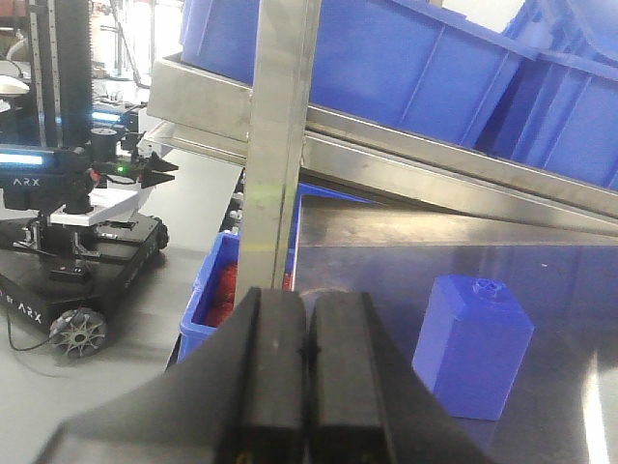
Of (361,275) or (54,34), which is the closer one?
(361,275)

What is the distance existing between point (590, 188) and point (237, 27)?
1.656 feet

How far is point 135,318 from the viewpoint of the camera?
1.46 m

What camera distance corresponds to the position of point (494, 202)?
0.60 m

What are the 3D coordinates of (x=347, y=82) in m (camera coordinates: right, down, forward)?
(0.064, -0.174, 0.651)

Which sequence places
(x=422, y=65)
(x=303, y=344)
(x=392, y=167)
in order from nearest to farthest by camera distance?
(x=303, y=344), (x=392, y=167), (x=422, y=65)

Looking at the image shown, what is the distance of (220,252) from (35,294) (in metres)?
0.65

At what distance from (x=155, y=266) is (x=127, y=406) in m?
1.75

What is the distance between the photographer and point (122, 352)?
1326mm

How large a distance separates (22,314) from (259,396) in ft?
4.90

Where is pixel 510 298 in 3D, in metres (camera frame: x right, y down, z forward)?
(0.119, 0.050, 0.275)

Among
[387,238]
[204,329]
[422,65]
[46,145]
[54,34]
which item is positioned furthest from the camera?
[46,145]

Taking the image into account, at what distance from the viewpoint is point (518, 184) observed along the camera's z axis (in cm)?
63.9

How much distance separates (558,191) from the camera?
646 millimetres

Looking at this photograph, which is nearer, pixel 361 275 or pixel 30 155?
pixel 361 275

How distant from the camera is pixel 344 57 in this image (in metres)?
0.64

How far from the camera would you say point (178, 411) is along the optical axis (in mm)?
66

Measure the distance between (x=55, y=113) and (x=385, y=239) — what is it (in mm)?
1011

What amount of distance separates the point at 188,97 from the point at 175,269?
1.24 meters

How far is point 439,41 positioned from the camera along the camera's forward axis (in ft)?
2.08

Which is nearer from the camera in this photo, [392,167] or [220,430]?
[220,430]

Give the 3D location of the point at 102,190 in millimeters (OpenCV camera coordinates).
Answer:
(-544, -55, 1331)

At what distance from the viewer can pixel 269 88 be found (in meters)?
0.54
